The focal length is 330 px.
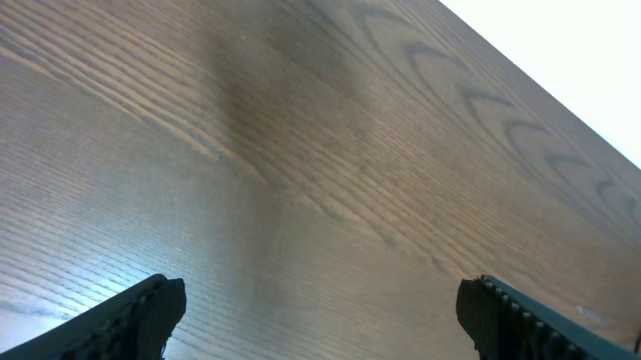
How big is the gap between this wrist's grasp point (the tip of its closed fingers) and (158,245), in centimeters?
27.3

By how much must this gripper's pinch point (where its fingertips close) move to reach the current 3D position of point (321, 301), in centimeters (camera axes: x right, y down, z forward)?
(-0.1, 10.5, 27.7)

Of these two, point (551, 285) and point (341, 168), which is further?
point (551, 285)

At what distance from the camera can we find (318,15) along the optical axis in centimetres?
39.4

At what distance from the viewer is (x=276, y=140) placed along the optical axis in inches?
14.35

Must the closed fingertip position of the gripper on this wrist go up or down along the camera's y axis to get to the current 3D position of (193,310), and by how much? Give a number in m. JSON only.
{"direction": "down", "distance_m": 0.096}

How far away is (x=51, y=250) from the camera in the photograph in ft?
0.931

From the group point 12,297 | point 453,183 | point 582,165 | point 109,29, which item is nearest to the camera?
point 12,297

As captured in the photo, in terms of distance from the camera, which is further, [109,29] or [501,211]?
[501,211]

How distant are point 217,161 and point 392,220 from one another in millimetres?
222

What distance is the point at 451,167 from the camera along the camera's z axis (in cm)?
45.4

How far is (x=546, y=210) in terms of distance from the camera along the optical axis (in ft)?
1.706

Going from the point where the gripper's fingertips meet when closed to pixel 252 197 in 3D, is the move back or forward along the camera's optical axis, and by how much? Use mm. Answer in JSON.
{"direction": "forward", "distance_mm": 256}

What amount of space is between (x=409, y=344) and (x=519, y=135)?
35.7 cm

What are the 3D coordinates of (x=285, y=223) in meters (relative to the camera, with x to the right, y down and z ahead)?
(-0.041, 0.048, 0.362)

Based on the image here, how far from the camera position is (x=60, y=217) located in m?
0.288

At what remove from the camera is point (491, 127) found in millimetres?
487

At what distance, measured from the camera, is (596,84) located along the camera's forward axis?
0.492 meters

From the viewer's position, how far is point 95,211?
29.8cm

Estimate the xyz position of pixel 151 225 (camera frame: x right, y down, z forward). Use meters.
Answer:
(-0.166, 0.044, 0.314)

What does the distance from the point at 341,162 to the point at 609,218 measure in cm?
53.8

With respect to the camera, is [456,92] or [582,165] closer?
[456,92]

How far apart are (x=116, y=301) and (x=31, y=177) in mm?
295

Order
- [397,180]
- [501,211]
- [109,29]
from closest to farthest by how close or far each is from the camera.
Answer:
[109,29] → [397,180] → [501,211]

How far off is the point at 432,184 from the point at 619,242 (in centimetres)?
43.2

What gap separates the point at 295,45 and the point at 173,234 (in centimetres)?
24.8

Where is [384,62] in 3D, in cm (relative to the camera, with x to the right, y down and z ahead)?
(7.9, -15.4, 42.4)
